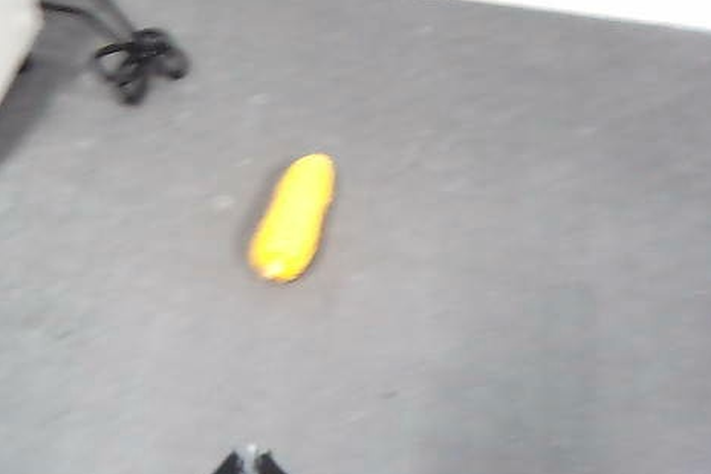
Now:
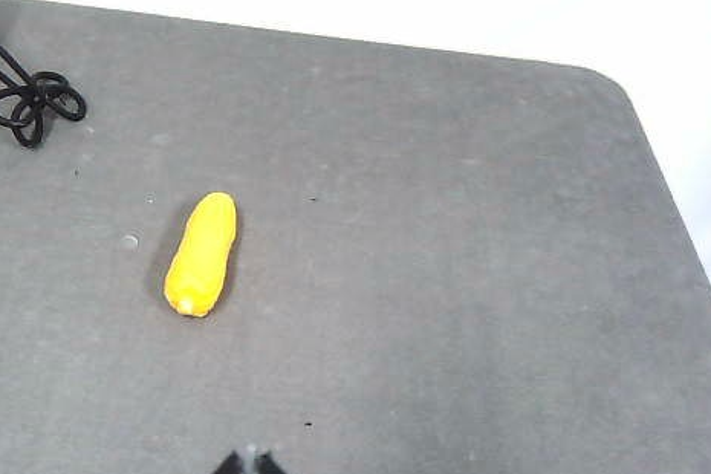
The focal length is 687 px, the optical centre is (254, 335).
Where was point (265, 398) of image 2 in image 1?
[348, 367]
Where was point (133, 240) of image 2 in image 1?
[226, 201]
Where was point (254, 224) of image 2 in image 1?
[350, 188]
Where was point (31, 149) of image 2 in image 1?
[132, 106]
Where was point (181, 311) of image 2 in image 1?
[268, 274]
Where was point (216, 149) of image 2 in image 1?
[313, 110]
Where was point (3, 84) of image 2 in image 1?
[110, 40]
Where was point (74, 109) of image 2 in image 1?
[175, 66]
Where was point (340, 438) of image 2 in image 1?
[422, 412]
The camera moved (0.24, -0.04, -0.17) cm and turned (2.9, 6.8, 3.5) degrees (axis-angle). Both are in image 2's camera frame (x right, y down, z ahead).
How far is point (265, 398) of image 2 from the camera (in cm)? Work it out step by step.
Same point in image 1: (348, 367)
Lens distortion: small
Corrected for the turn = (348, 367) rotated by (-2.9, -6.8, -3.5) degrees = (269, 398)
Parallax in x = 269 - 265 = 4 px, too small to triangulate
Depth by eye: about 51.8 cm
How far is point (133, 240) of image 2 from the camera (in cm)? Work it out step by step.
Same point in image 1: (226, 201)
Lens distortion: small
Corrected for the turn = (226, 201) rotated by (-2.9, -6.8, -3.5) degrees = (137, 240)
Parallax in x = 137 - 133 = 4 px, too small to triangulate
Depth by eye: about 59.6 cm
